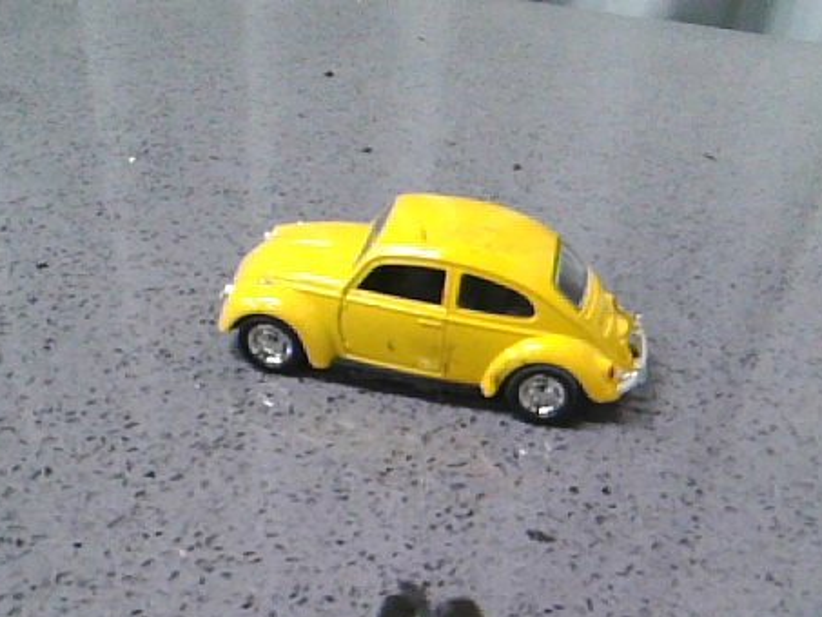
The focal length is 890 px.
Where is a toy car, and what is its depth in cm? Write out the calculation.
Position in the image: (456, 289)
Edges: (244, 261), (644, 337)
Apparent size = sqrt((644 - 244)^2 + (337 - 261)^2) = 407 px
Real size: about 10.6 cm
Depth = focal length * real size / apparent size = 890 * 10.6 / 407 = 23.2 cm
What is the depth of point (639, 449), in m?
0.222
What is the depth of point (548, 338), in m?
0.214
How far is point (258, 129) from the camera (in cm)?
36.2
